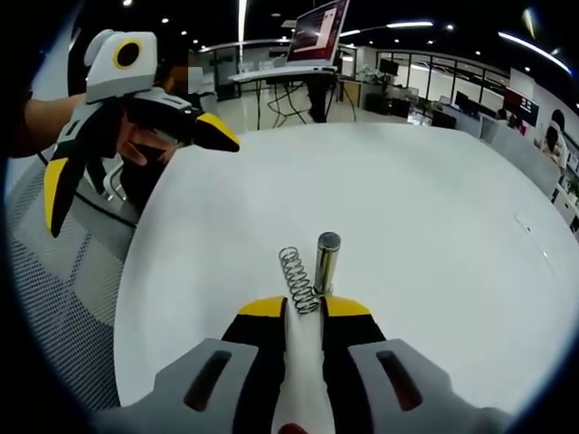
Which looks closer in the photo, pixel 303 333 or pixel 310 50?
pixel 303 333

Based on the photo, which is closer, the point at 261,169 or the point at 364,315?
the point at 364,315

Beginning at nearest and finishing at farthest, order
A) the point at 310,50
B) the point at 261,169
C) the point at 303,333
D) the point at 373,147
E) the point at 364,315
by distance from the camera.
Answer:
the point at 364,315, the point at 303,333, the point at 261,169, the point at 373,147, the point at 310,50

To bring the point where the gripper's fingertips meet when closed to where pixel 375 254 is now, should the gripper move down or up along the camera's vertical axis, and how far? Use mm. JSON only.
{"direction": "up", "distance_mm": 27}

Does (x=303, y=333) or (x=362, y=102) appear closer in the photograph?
(x=303, y=333)

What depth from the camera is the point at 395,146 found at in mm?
353

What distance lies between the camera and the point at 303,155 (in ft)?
1.00

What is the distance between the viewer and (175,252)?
0.16 meters

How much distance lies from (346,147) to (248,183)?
0.20 m

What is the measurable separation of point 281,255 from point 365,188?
5.54 inches

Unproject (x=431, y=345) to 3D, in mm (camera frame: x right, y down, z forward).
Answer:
(95, 93, 86)

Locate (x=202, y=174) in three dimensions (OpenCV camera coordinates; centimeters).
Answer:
(-15.1, -6.5, 27.5)

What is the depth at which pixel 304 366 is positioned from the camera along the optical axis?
90mm

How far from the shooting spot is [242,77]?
344 mm

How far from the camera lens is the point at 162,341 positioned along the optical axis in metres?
0.09

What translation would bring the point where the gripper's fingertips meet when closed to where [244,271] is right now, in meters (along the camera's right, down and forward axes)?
(-0.046, -0.016, 0.020)

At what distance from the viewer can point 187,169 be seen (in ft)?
0.96

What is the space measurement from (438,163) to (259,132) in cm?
40.8

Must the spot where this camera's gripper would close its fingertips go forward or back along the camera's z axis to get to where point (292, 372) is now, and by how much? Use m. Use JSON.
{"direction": "back", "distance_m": 0.039}

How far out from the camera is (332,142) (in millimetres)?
355

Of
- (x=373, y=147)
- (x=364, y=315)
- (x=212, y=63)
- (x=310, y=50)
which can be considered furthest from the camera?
(x=212, y=63)

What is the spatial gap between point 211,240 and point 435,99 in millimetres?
6026

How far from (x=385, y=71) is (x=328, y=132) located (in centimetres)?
475.8

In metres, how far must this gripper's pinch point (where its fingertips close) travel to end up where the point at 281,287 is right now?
0.02

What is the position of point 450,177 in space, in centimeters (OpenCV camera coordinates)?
(28.0, -6.8, 26.3)

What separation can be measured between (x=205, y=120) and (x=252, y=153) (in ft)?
0.63

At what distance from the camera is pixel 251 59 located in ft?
12.71
